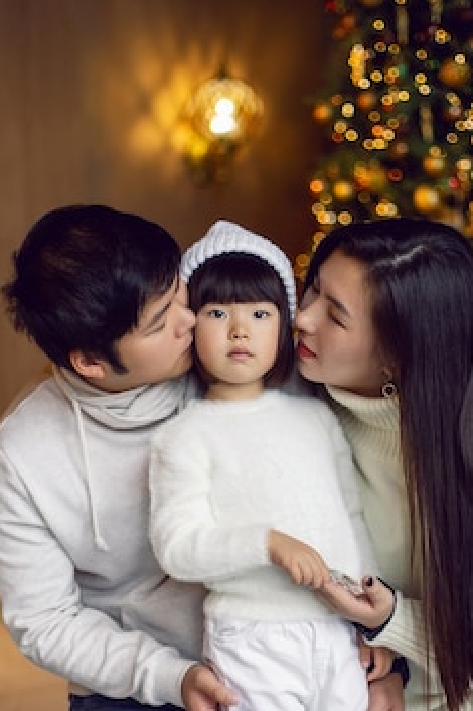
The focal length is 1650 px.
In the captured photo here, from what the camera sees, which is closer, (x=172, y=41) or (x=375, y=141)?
(x=375, y=141)

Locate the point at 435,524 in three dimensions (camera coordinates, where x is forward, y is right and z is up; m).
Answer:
(2.44, 0.30, -0.25)

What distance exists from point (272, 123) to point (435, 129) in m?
1.96

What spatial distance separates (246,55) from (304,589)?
4.55 meters

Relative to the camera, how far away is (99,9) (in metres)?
6.38

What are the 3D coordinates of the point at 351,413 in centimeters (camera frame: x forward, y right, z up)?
(259, 18, -9)

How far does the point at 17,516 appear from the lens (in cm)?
255

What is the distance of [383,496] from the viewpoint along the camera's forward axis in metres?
2.56

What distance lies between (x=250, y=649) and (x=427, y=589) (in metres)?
0.29

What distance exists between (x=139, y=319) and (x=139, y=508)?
1.14 ft

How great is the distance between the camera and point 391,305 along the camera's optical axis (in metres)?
2.46

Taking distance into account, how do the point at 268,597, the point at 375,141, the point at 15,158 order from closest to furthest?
the point at 268,597 < the point at 375,141 < the point at 15,158

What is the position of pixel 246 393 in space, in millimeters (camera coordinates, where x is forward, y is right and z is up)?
(2466, 15, -57)

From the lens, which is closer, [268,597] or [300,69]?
[268,597]

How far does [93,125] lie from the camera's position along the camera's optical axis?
637 cm

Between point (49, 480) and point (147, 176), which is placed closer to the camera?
point (49, 480)

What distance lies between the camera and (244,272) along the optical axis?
2.44m

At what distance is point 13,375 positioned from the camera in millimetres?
6169

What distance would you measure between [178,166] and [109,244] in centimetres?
413

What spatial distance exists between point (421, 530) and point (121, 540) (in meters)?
0.48

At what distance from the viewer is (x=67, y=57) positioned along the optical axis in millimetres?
6214

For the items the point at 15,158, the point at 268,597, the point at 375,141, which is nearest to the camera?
the point at 268,597

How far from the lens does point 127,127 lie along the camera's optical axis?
6.43 m
